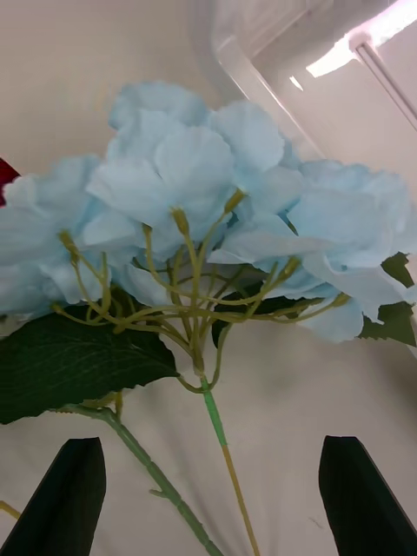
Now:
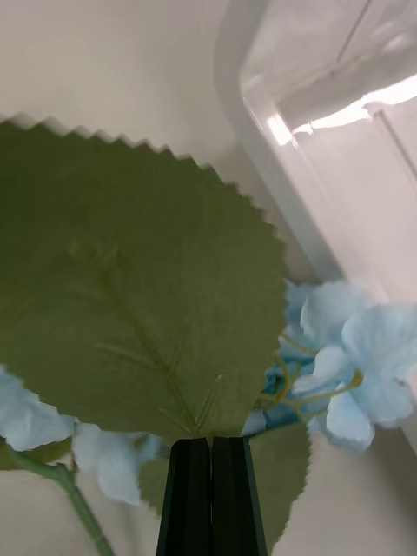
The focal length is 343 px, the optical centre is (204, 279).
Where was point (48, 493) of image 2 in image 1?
[100, 431]
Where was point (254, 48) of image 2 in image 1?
[218, 9]
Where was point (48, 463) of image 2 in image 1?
[96, 407]
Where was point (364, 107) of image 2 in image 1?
[346, 44]
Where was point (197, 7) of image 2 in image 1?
out of view
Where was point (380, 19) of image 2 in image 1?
out of view
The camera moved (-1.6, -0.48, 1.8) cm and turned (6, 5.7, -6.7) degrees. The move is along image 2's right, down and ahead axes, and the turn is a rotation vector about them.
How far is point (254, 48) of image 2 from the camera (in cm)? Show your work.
In image 1: (218, 9)
Lens distortion: too large to triangulate
Estimated depth ≈ 13.4 cm
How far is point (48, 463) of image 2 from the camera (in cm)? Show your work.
In image 1: (96, 407)
Lens distortion: small
Corrected for the turn = (96, 407) rotated by (-6, -5.7, 6.7) degrees = (33, 439)
Shift in y = 439 − 463 = -24 px
Pixels from centre = 439 − 279 = 160 px
Depth = (focal length × move down − pixels from centre × move ahead) / shift = (343 × (-0.48) − 160 × 1.8) / (-24) = (-164.64 − 288) / (-24) = -452.64 / (-24) = 18.9 cm
